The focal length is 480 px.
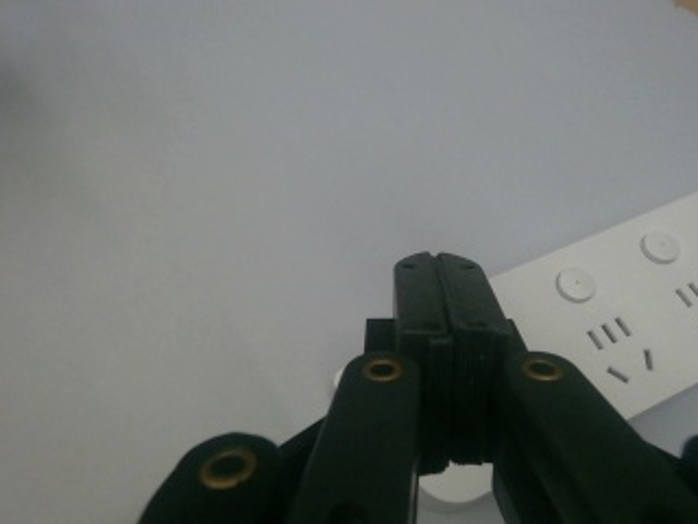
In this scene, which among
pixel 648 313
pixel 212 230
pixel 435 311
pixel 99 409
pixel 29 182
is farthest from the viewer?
pixel 29 182

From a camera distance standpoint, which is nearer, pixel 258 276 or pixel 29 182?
pixel 258 276

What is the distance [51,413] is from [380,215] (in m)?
0.165

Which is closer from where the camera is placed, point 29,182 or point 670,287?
point 670,287

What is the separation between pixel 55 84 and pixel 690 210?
35.4 centimetres

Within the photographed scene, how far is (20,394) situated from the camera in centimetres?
20.4

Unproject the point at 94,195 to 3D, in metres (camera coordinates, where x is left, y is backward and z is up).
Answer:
(0.132, -0.256, 0.035)

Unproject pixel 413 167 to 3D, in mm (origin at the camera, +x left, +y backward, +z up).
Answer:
(-35, -253, 51)

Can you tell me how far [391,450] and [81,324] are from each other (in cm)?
20.5

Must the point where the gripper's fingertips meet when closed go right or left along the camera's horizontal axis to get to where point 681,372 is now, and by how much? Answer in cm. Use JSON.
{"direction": "right", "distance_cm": 10.1}

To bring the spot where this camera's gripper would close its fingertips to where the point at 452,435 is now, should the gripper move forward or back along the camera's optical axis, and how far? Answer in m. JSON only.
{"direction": "back", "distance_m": 0.033}

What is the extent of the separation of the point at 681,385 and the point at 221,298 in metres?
0.187

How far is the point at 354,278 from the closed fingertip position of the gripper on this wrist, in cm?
11.1

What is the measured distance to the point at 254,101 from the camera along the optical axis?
285mm

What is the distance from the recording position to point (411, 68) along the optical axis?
293 millimetres

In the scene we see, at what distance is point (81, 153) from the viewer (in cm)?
27.2

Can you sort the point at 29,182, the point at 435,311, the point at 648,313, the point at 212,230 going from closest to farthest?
the point at 435,311
the point at 648,313
the point at 212,230
the point at 29,182

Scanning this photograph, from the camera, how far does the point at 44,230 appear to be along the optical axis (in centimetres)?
24.6

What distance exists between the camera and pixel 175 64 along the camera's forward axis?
307mm

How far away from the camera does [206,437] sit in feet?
0.624

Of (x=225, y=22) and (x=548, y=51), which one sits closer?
(x=548, y=51)

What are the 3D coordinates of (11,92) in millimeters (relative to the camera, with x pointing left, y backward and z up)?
(203, -300, 102)

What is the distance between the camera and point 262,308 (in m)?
0.217

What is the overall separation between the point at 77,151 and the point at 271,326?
0.158 m

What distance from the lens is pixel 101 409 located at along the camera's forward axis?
7.82 inches

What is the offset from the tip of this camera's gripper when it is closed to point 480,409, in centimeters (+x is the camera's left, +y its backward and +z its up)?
(-0.5, 3.5, -1.8)
